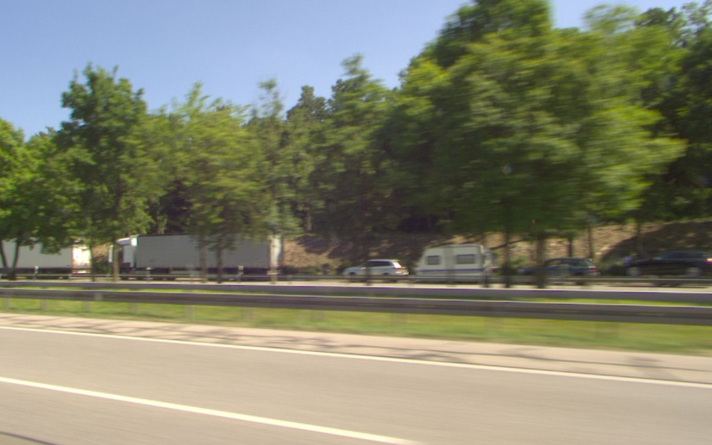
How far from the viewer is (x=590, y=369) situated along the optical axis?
29.2 ft

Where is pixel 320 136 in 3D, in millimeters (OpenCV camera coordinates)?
(-1705, -3781, 27739)

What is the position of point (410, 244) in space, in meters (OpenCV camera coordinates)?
(5.16, 2.08, 59.21)

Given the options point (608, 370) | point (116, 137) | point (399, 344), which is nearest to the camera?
point (608, 370)

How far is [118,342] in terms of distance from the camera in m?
10.7

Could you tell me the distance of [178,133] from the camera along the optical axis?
26.1 metres

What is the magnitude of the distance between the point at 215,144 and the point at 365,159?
802cm

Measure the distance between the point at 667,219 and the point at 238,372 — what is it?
5506cm

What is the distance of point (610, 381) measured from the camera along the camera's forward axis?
7847mm

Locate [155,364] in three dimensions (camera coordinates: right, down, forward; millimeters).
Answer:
(-2971, 2015, 8485)

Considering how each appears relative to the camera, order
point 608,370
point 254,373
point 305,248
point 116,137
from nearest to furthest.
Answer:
point 254,373
point 608,370
point 116,137
point 305,248

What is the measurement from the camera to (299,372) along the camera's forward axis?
8006 mm

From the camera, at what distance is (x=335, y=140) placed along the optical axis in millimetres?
25226

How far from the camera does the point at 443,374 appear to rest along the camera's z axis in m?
8.16

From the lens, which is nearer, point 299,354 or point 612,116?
point 299,354

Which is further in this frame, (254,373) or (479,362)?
(479,362)

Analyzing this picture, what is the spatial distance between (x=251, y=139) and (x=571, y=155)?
20.7m

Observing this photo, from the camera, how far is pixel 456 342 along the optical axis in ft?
37.8

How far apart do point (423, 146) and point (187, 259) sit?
31.0m

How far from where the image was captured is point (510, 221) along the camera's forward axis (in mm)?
20875

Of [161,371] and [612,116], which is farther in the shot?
[612,116]

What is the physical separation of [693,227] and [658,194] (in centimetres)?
860

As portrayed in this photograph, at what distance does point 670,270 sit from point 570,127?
20.2 m
